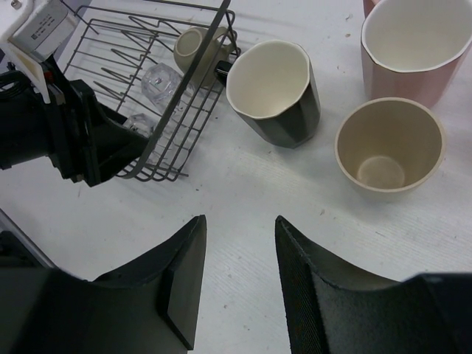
The separation between the fingertips and the black mug measures 0.18 meters.
Measured at the fingertips, my distance to the beige round cup at (391, 141) is 0.21 meters.
